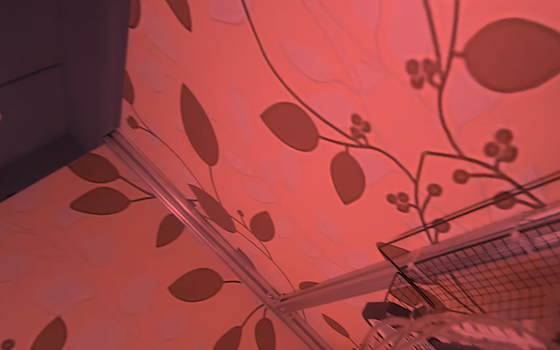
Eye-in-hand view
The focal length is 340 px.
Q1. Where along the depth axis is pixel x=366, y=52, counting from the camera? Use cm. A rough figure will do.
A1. Approx. 36 cm.

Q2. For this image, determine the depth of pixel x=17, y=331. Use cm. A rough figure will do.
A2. Approx. 67 cm.

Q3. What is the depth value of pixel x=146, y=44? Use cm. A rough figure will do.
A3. Approx. 60 cm.

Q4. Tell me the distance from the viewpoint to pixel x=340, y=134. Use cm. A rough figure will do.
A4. Approx. 43 cm.

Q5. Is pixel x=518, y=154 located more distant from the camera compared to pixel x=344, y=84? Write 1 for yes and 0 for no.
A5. 0

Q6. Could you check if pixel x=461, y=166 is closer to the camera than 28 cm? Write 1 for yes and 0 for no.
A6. 0

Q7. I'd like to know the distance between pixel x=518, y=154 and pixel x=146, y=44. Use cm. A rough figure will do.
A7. Approx. 55 cm.

